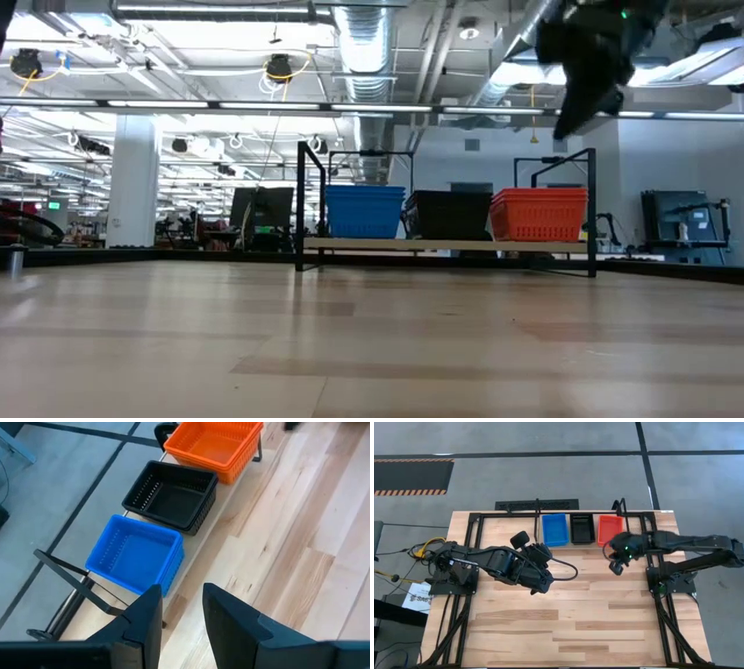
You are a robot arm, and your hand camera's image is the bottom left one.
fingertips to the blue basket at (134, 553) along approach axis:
349 mm
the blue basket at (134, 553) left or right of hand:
left
